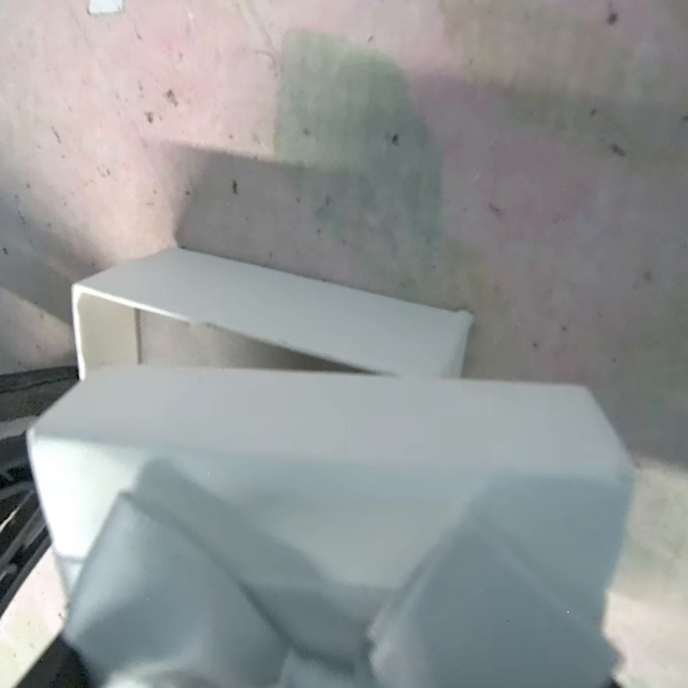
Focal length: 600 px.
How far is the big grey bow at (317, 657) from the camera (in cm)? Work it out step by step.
True size ~ 6.0 cm
Edge pixels: (66, 640), (607, 678)
Size in the image = sqrt((607 - 66)**2 + (678 - 640)**2) = 542 px
Depth = focal length * true size / size in the image = 600 * 6.0 / 542 = 6.6 cm
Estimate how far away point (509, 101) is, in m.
0.104
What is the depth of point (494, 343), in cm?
11.7
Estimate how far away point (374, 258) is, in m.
0.123
